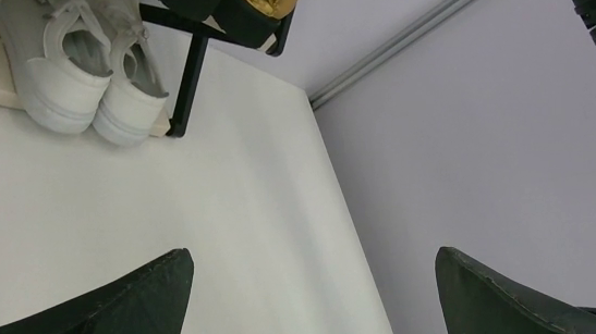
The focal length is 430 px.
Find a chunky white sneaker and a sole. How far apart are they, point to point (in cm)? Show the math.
Chunky white sneaker: at (50, 32), depth ~ 42.1 cm
Sole: at (60, 121), depth ~ 44.0 cm
Offset across the image ~ 8.6 cm
Depth offset = 44.0 - 42.1 = 1.9 cm
Distance = sqrt(offset across the image**2 + depth offset**2) = sqrt(8.6**2 + 1.9**2) = 8.8 cm
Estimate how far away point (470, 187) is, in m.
0.869
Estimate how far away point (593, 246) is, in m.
0.743
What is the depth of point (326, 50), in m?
0.942
